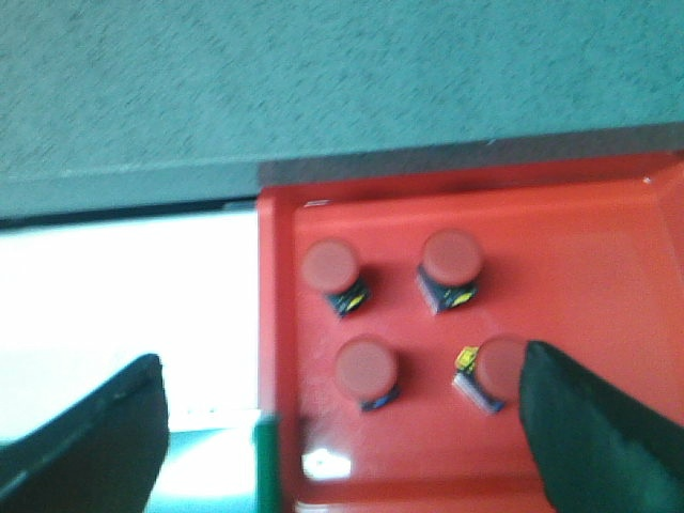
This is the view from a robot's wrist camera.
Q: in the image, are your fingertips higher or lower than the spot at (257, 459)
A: Higher.
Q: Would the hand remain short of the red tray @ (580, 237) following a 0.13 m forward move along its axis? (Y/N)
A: Y.
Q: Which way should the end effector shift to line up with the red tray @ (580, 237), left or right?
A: Right.
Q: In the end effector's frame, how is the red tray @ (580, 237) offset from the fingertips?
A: 0.184 m to the right, 0.066 m down and 0.279 m forward.
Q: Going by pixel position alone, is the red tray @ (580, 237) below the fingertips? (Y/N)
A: N.
